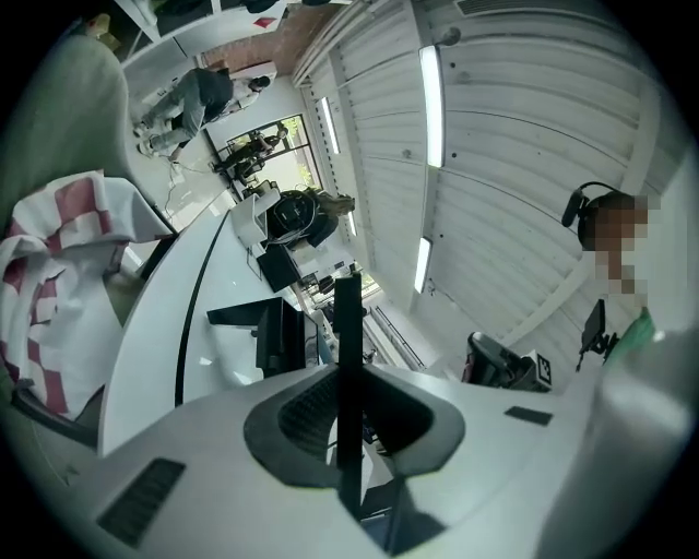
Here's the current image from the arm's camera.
<question>How long would a straight line from point (425, 224) to point (459, 242) be? [feet] Roughly is fine. Digits only.</question>
<answer>2</answer>
<question>i need the depth for point (473, 328)
[feet] Roughly is fine. Digits only.</question>
<answer>8</answer>
<question>Could you check if point (425, 224) is closer to the camera than 4 feet? Write 1 for yes and 0 for no.</question>
<answer>0</answer>
<question>Estimate the camera's range to point (317, 278). [feet] Roughly is fine. Digits only.</question>
<answer>21</answer>
